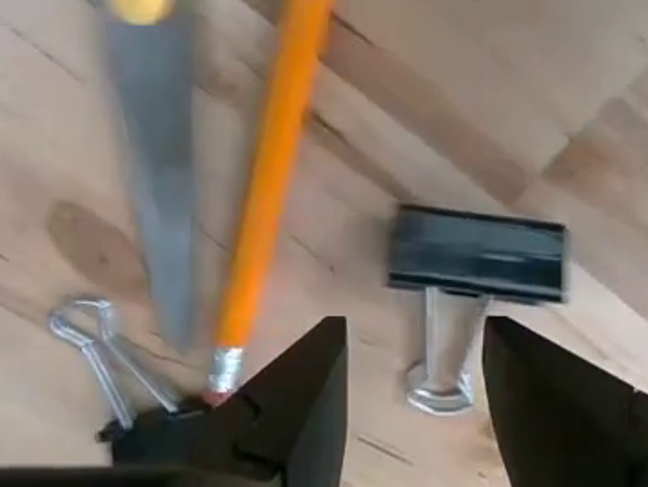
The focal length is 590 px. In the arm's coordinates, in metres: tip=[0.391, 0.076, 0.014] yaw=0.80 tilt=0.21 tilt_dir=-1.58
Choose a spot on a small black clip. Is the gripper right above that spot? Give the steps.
Small black clip: at (476, 255)
Spot straight below the gripper: (430, 297)
Offset right in the picture ≈ 0.009 m
Offset up in the picture ≈ 0.010 m
Picture right, in the arm's axes = (cos(yaw), sin(yaw)) = (cos(0.80), sin(0.80)) = (0.697, 0.717)
Picture up, in the arm's axes = (-sin(yaw), cos(yaw)) = (-0.717, 0.697)
Move = offset right · picture right + offset up · picture up = 0.009 · (0.697, 0.717) + 0.010 · (-0.717, 0.697) = (-0.001, 0.013) m
Goal = tip + move = (0.391, 0.076) + (-0.001, 0.013) = (0.390, 0.089) m
Length of the move = √((-0.001)² + 0.013²) = 0.013 m
Lined up (within 0.02 m)? 0.013 < 0.02, so yes
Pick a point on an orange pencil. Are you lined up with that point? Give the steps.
Orange pencil: at (285, 126)
Spot straight below the gripper: (430, 297)
Offset right in the picture ≈ -0.028 m
Offset up in the picture ≈ 0.034 m
Picture right, in the arm's axes = (cos(yaw), sin(yaw)) = (cos(0.80), sin(0.80)) = (0.697, 0.717)
Picture up, in the arm's axes = (-sin(yaw), cos(yaw)) = (-0.717, 0.697)
Move = offset right · picture right + offset up · picture up = -0.028 · (0.697, 0.717) + 0.034 · (-0.717, 0.697) = (-0.044, 0.004) m
Goal = tip + move = (0.391, 0.076) + (-0.044, 0.004) = (0.347, 0.080) m
Length of the move = √((-0.044)² + 0.004²) = 0.044 m
Lined up (within 0.02 m)? 0.044 ≥ 0.02, so no
